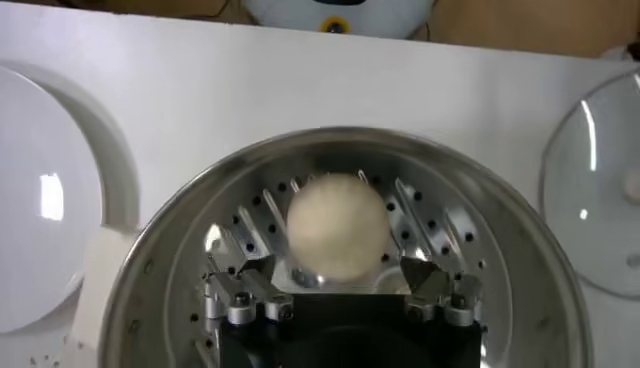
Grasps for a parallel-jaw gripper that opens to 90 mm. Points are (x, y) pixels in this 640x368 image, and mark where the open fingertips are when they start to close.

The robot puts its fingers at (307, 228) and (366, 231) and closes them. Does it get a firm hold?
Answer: No

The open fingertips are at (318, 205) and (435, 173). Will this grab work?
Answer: No

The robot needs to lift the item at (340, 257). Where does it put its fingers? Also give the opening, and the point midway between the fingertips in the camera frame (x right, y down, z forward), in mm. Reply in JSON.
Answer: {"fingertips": [[280, 240], [397, 207]], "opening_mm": 90, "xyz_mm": [11, 29, 243]}

